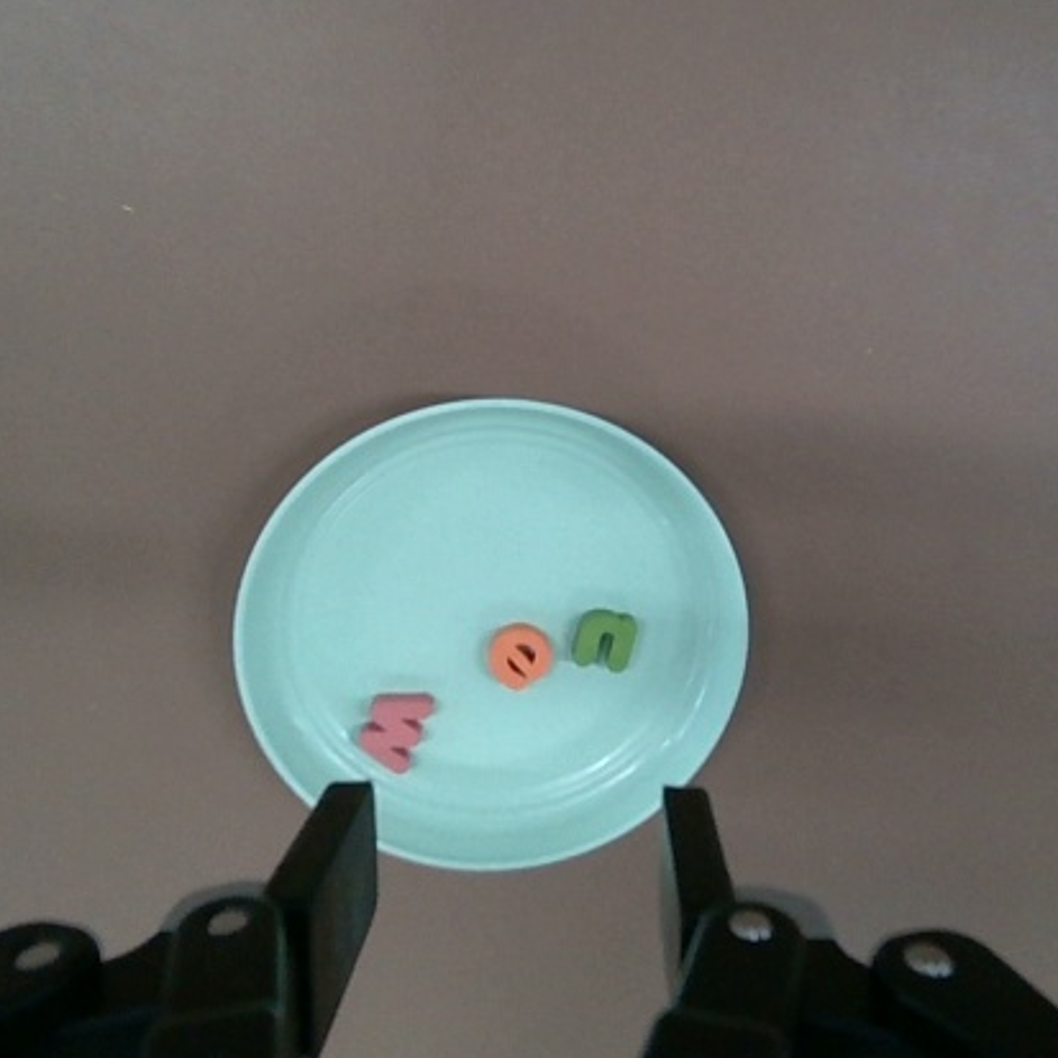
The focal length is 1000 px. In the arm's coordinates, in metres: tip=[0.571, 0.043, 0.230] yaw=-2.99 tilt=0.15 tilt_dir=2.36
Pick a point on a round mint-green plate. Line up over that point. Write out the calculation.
Round mint-green plate: pixel (470, 516)
Where the gripper would land: (500, 495)
Gap right in the picture ≈ -0.012 m
Gap up in the picture ≈ -0.008 m
Picture right, in the arm's axes = (cos(yaw), sin(yaw)) = (cos(-2.99), sin(-2.99)) = (-0.989, -0.151)
Picture up, in the arm's axes = (-sin(yaw), cos(yaw)) = (0.151, -0.989)
Move = gap right × picture right + gap up × picture up = -0.012 × (-0.989, -0.151) + (-0.008) × (0.151, -0.989) = (0.011, 0.010) m
New position = tip + move = (0.571, 0.043) + (0.011, 0.010) = (0.582, 0.053) m
Length of the move = √(0.011² + 0.010²) = 0.015 m
Lined up before moving (within 0.02 m)? 0.015 < 0.02, so yes
